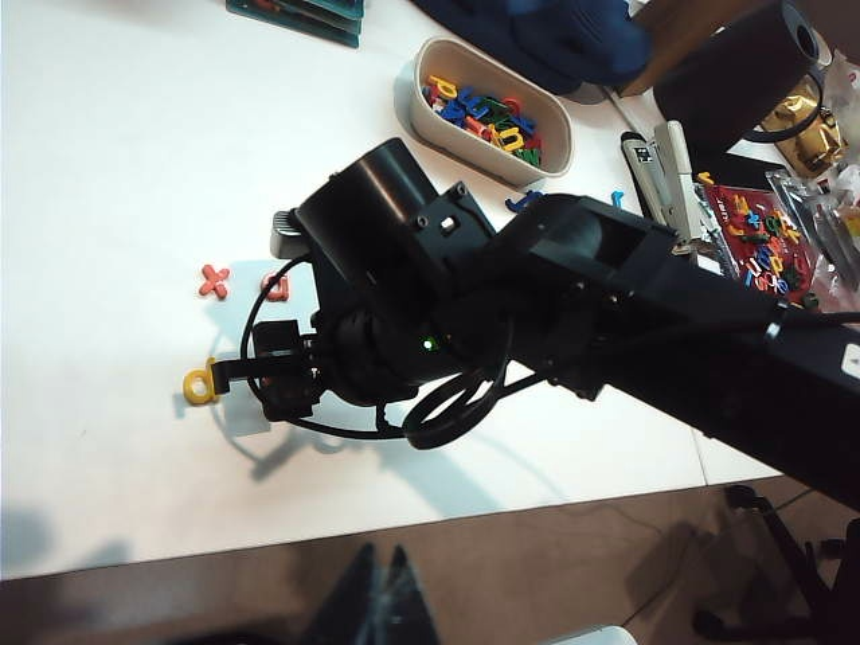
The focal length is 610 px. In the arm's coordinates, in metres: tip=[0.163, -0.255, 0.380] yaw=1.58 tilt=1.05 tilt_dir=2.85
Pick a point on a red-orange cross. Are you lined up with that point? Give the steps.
Red-orange cross: at (214, 278)
Spot straight below the gripper: (110, 623)
Gap right in the image: about -0.010 m (measured parallel to the ground, though from here the point appears right of the landing spot)
Gap up in the image: about 0.230 m
Image right, in the arm's axes = (cos(yaw), sin(yaw)) = (cos(1.58), sin(1.58)) = (-0.009, 1.000)
Image up, in the arm's axes = (-sin(yaw), cos(yaw)) = (-1.000, -0.009)
Move = gap right * image right + gap up * image up = -0.010 * (-0.009, 1.000) + 0.230 * (-1.000, -0.009) = (-0.230, -0.012) m
Goal = tip + move = (0.163, -0.255) + (-0.230, -0.012) = (-0.067, -0.267) m
Length of the move = sqrt((-0.230)^2 + (-0.012)^2) = 0.230 m
Lined up (within 0.02 m)? 0.230 >= 0.02, so no
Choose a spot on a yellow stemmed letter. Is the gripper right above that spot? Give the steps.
Yellow stemmed letter: at (200, 384)
Spot straight below the gripper: (110, 623)
Gap right in the image: about -0.003 m
Gap up in the image: about 0.148 m
Image right, in the arm's axes = (cos(yaw), sin(yaw)) = (cos(1.58), sin(1.58)) = (-0.009, 1.000)
Image up, in the arm's axes = (-sin(yaw), cos(yaw)) = (-1.000, -0.009)
Move = gap right * image right + gap up * image up = -0.003 * (-0.009, 1.000) + 0.148 * (-1.000, -0.009) = (-0.148, -0.004) m
Goal = tip + move = (0.163, -0.255) + (-0.148, -0.004) = (0.015, -0.259) m
Length of the move = sqrt((-0.148)^2 + (-0.004)^2) = 0.148 m
Lined up (within 0.02 m)? 0.148 >= 0.02, so no
